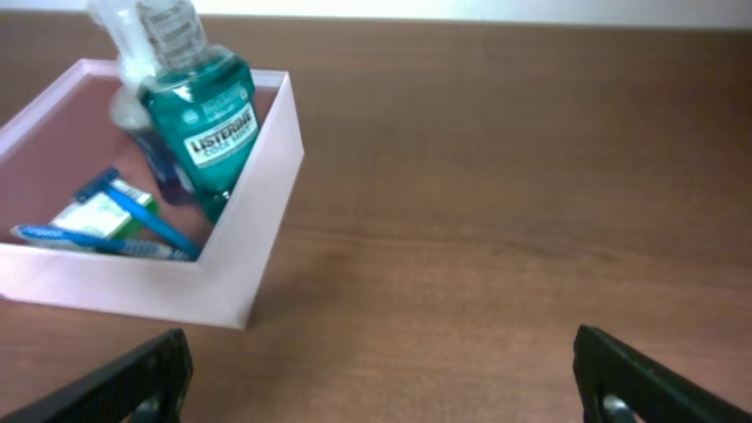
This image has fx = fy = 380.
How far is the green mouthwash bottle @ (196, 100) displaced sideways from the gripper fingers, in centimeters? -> 11.6 cm left, more or less.
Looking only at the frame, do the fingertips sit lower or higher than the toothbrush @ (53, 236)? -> The fingertips are lower in the frame.
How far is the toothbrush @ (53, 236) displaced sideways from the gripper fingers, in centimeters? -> 24.6 cm left, more or less.
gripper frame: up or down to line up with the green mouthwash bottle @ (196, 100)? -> Move the gripper up.
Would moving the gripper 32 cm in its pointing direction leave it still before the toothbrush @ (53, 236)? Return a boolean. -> false
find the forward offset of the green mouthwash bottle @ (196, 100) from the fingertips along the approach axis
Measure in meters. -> Estimated 0.183 m.
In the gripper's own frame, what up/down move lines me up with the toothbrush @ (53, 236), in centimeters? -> Move the gripper 6.8 cm down.
